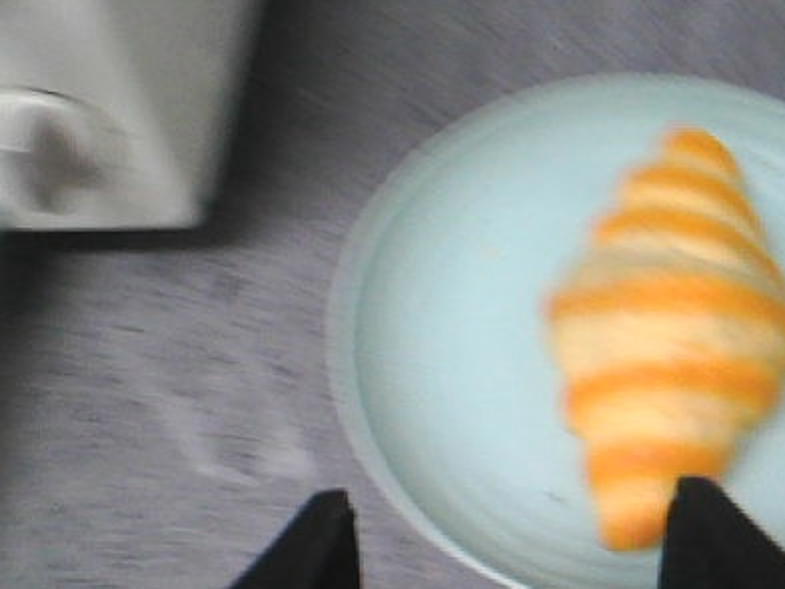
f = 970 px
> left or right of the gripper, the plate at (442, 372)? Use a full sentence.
The side of the gripper that the plate at (442, 372) is on is the left.
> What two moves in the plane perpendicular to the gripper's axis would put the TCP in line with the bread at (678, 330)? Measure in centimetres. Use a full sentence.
To line the gripper up with the bread at (678, 330) in its own frame, it should move 4.9cm right and 4.2cm down.
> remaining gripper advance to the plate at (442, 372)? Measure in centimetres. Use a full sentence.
In the gripper's forward direction, the gap from the tips to the plate at (442, 372) measures 20.5cm.
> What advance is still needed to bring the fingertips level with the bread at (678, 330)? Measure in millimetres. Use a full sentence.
For the fingertips to be even with the bread at (678, 330), the arm must advance 168mm.
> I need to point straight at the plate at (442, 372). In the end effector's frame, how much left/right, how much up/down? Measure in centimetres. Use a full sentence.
In the gripper's frame, pointing the fingers straight at the plate at (442, 372) calls for a shift of 2.4cm left and 7.3cm down.
